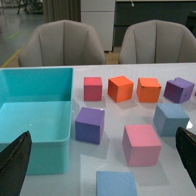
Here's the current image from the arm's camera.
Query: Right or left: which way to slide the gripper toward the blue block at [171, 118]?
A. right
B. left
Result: A. right
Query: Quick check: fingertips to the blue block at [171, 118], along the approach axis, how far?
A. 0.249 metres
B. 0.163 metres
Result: A. 0.249 metres
